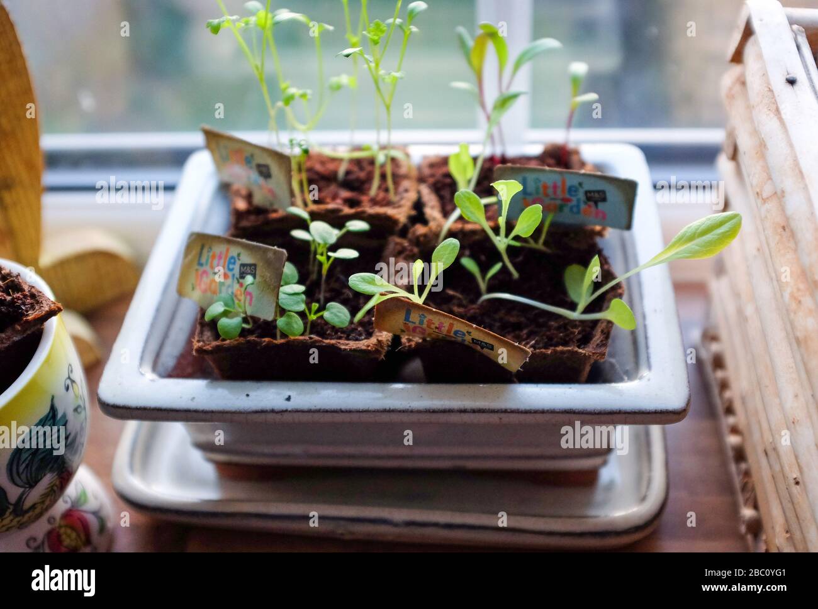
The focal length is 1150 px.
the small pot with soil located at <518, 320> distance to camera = 11 inches
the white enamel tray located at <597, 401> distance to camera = 11 inches
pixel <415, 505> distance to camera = 12 inches
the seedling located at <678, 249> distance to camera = 11 inches
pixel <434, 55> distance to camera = 16 inches
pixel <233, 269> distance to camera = 11 inches
